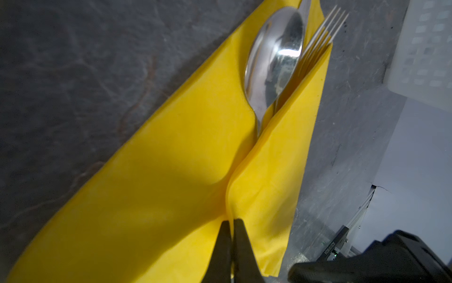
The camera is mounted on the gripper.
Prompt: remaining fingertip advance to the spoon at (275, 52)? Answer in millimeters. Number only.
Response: 27

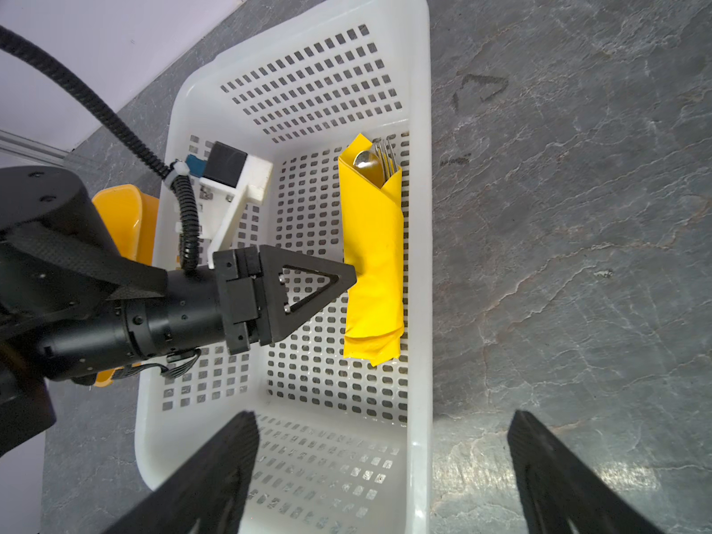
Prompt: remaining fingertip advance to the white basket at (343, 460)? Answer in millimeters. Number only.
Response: 87

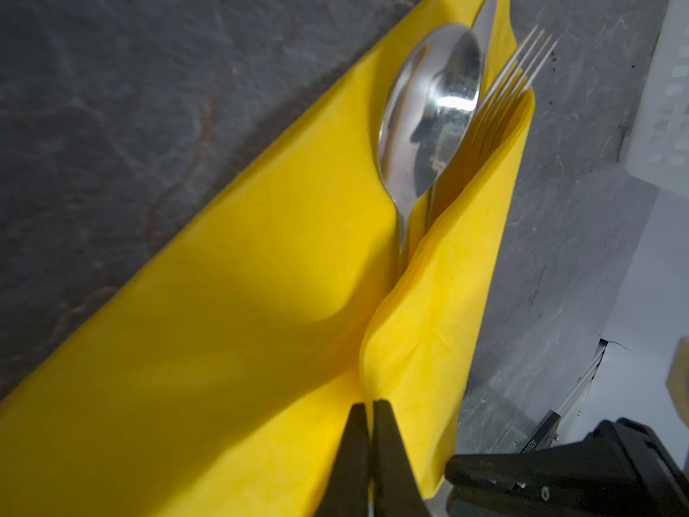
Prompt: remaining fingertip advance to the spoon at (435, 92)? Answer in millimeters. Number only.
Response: 29

